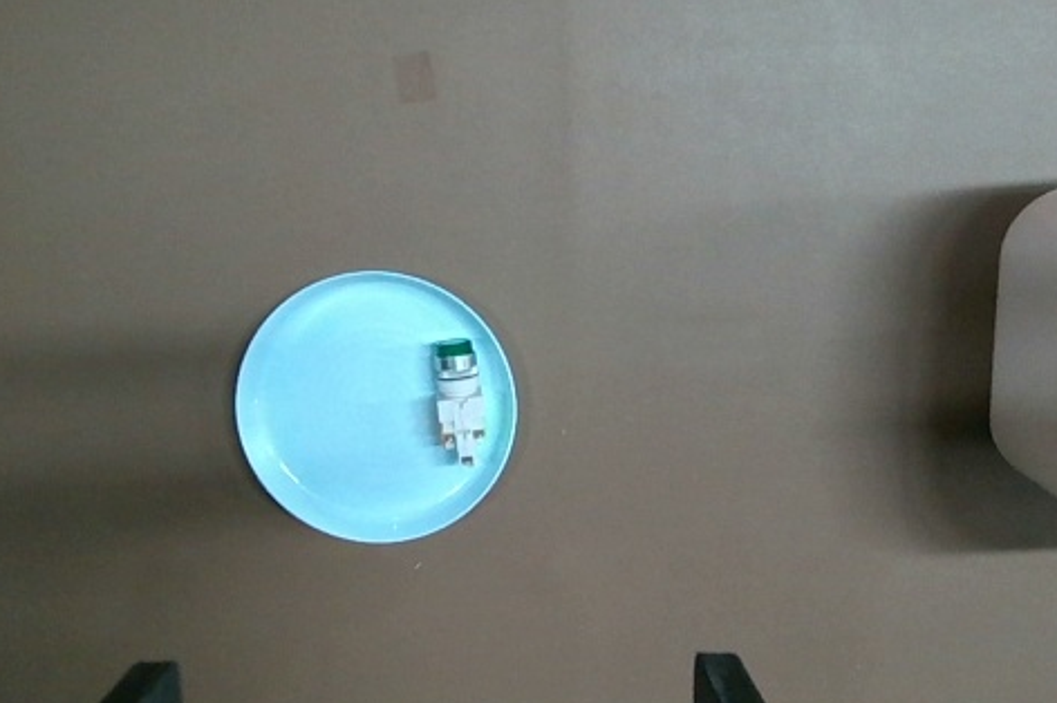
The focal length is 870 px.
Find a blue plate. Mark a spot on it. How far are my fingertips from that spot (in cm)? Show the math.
Where the fingertips would meet: at (442, 678), depth ≈ 16.4 cm
Blue plate: at (339, 435), depth ≈ 58.4 cm
Forward = object depth - fingertip depth = 58.4 - 16.4 = 42.0 cm
Right of the fingertips ≈ -9.6 cm
Down from the fingertips ≈ -0.5 cm
Straight-line distance = √(forward² + right² + down²) = √(42.0² + (-9.6)² + (-0.5)²) = 43.1 cm
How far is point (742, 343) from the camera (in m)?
0.582
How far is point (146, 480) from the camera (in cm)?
59.3
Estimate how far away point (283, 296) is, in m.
0.570
